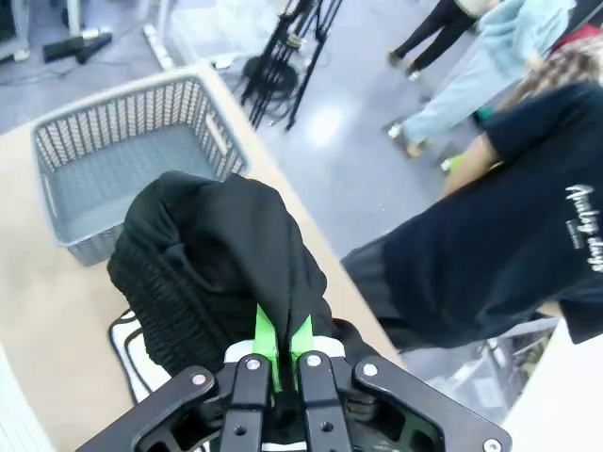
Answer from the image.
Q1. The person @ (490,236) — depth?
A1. approximately 0.542m

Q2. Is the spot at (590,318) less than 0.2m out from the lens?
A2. no

